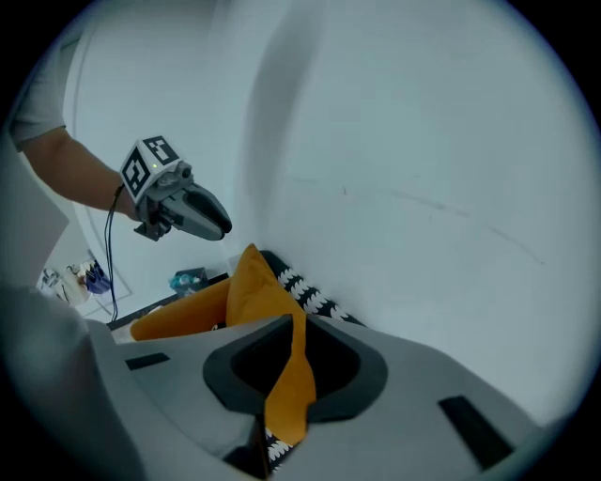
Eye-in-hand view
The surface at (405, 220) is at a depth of 19 centimetres.
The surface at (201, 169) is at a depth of 79 centimetres.
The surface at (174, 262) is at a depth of 89 centimetres.
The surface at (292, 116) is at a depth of 27 centimetres.
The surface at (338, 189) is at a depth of 27 centimetres.
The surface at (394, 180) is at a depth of 18 centimetres.
